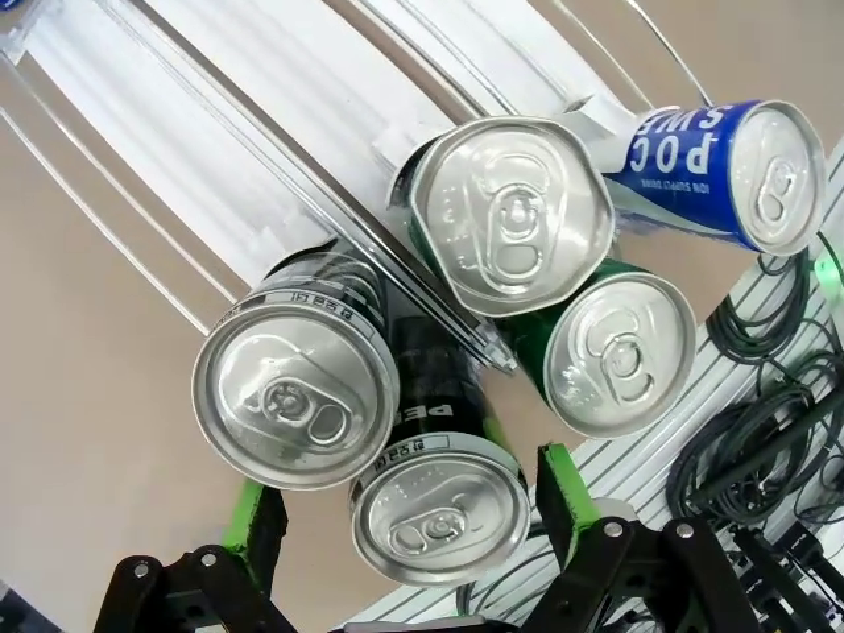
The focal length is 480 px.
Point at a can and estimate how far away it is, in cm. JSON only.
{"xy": [297, 375], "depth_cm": 11.3}
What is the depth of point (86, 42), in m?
0.195
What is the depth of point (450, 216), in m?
0.112
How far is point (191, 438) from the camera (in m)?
0.276
